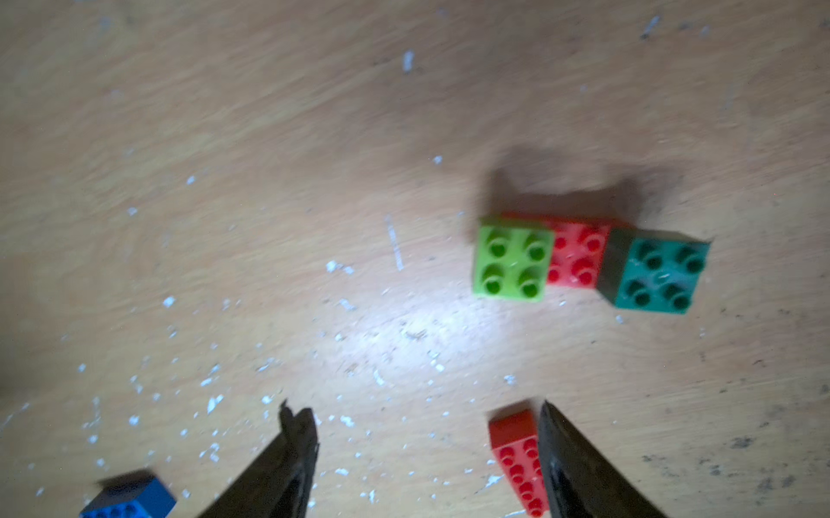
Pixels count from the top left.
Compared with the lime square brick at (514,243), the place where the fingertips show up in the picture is lower.
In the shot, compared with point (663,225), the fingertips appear lower.
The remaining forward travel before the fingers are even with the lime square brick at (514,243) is 5 centimeters.
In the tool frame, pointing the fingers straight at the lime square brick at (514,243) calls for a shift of 4 centimeters to the right and 4 centimeters up.
